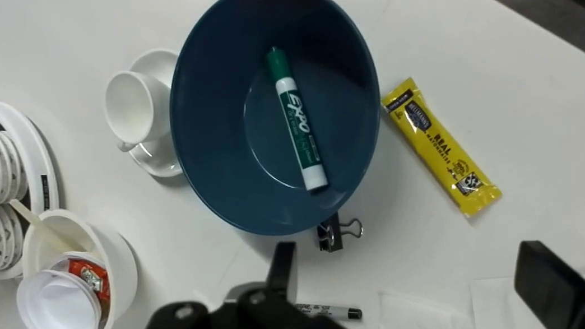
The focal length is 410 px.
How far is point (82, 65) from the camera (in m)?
0.47
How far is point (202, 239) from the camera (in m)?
0.42
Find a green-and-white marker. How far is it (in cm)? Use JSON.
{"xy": [290, 97], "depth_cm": 33.7}
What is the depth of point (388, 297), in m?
0.34
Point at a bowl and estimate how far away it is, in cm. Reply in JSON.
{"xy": [230, 133], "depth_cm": 35.8}
